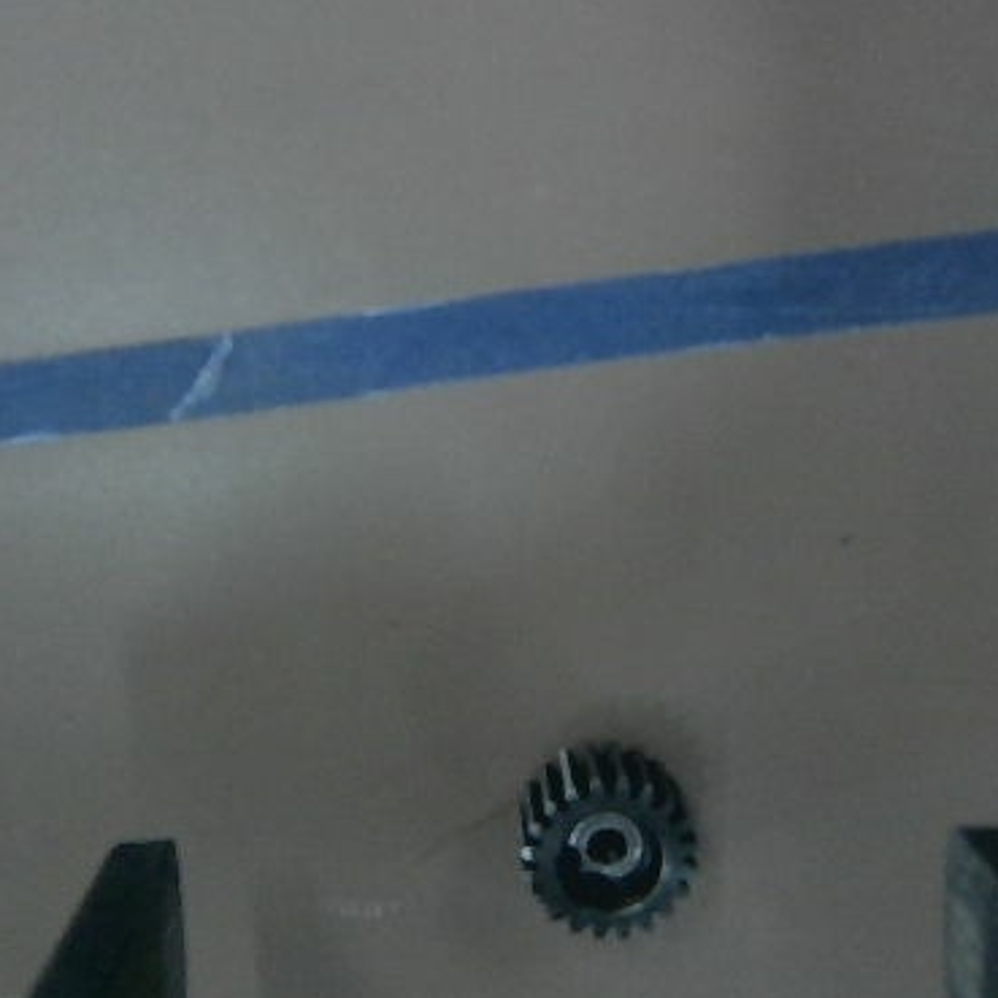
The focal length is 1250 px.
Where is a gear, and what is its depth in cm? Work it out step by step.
Pixel: (607, 839)
Endpoints: (597, 748), (615, 931)
Apparent span = √((615 − 597)² + (931 − 748)²) = 184 px
Actual span ≈ 2.2 cm
Distance from the camera = focal length × actual span ÷ apparent span = 1250 × 2.2 ÷ 184 = 14.9 cm
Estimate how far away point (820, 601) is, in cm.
15.9
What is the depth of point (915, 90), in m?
0.15
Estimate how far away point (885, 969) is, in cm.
16.8
